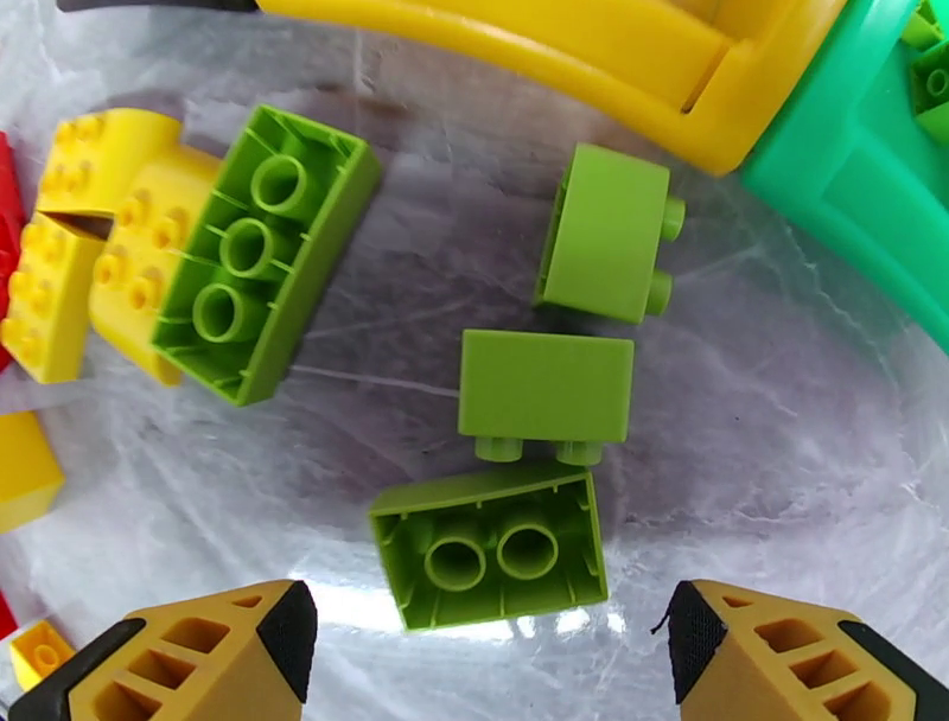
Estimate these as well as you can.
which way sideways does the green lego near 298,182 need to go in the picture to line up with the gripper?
Right.
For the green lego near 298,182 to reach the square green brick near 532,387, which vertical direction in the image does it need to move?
Down.
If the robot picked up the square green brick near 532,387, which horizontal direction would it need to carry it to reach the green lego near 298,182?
Left.
